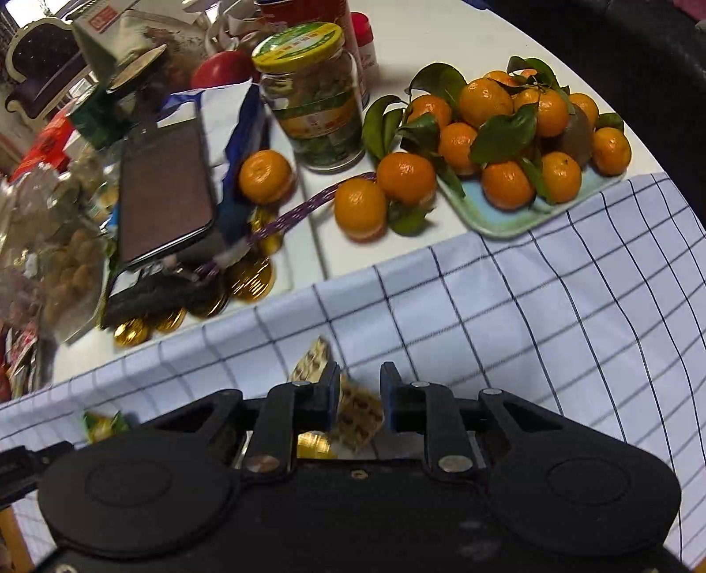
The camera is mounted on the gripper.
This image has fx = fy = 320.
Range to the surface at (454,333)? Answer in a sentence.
The surface at (454,333) sits 8.3 inches from the camera.
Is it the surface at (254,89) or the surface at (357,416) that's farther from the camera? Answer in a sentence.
Checking the surface at (254,89) against the surface at (357,416), the farther from the camera turns out to be the surface at (254,89).
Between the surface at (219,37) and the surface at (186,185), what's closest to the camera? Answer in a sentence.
Of the surface at (219,37) and the surface at (186,185), nearest the camera position is the surface at (186,185).
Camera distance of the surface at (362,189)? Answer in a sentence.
Along the camera's viewing axis, the surface at (362,189) is 8.6 inches out.
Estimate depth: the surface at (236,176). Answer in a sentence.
The surface at (236,176) appears at a camera distance of 8.8 inches.
